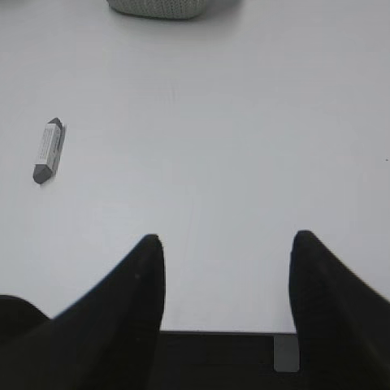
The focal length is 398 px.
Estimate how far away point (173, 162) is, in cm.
37.3
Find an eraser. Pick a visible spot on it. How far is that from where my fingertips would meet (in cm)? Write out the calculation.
Where the fingertips would meet: pixel (230, 264), depth ≈ 12.1 cm
Eraser: pixel (48, 151), depth ≈ 35.9 cm
Forward = object depth − fingertip depth = 35.9 − 12.1 = 23.8 cm
Right of the fingertips ≈ -16.5 cm
Down from the fingertips ≈ -5.1 cm
Straight-line distance = √(forward² + right² + down²) = √(23.8² + (-16.5)² + (-5.1)²) = 29.4 cm
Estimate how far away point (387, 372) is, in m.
0.058
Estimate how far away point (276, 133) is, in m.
0.393
